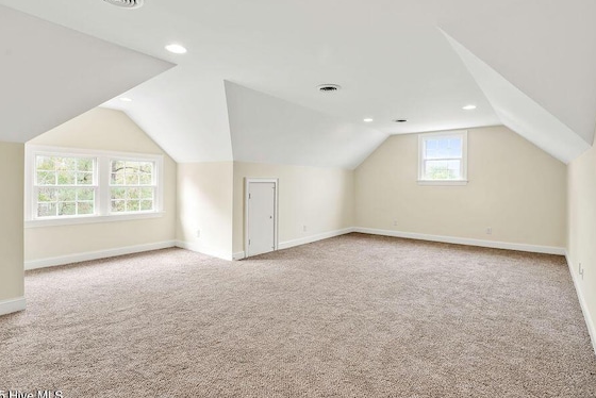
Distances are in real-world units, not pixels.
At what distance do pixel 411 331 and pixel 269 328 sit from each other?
1.25 meters

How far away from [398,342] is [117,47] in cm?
355

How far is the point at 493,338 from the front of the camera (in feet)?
8.83

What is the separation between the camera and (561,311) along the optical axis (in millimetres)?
3239

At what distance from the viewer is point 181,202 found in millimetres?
6191

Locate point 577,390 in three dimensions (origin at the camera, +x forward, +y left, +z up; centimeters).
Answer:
(203, -178, -121)

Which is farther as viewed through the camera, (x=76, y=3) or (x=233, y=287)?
(x=233, y=287)

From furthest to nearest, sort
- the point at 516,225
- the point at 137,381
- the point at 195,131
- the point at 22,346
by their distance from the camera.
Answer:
the point at 516,225 > the point at 195,131 > the point at 22,346 > the point at 137,381

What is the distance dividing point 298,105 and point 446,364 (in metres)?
3.73

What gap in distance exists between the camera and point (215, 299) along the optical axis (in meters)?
3.58

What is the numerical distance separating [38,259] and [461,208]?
742 cm

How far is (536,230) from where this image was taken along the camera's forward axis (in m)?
5.81

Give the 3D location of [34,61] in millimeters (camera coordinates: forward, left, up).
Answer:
(2663, 2191, 1151)

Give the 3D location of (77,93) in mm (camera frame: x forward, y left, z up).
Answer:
(3139, 2164, 1042)

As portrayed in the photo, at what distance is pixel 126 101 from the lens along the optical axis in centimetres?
473

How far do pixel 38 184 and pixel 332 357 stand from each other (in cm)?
481

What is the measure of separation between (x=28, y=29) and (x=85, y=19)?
0.45 metres

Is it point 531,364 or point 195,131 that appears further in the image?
point 195,131

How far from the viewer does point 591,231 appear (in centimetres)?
284

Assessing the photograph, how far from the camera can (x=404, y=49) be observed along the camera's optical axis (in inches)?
108

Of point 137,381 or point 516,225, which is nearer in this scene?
point 137,381

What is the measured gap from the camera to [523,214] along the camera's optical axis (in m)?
5.92

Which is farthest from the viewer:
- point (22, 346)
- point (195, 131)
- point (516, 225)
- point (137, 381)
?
point (516, 225)
